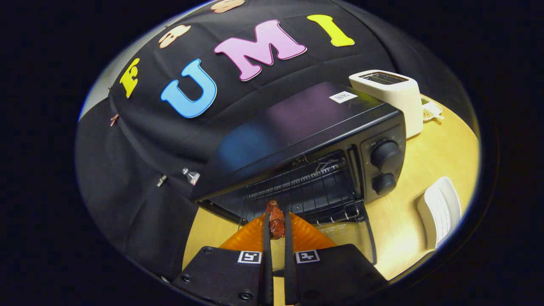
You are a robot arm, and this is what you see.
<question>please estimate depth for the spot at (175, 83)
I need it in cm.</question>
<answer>48.6 cm</answer>
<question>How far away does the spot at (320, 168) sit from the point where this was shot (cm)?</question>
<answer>27.5 cm</answer>
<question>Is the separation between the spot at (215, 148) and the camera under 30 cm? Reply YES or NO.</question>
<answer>NO</answer>
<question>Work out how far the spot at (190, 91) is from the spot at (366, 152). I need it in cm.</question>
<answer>78.4 cm</answer>
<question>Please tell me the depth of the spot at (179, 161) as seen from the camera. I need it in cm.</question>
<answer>76.9 cm</answer>
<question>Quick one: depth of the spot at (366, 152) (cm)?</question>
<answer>11.1 cm</answer>
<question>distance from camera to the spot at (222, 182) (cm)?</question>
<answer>16.4 cm</answer>
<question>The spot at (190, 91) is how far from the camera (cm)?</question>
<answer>53.4 cm</answer>
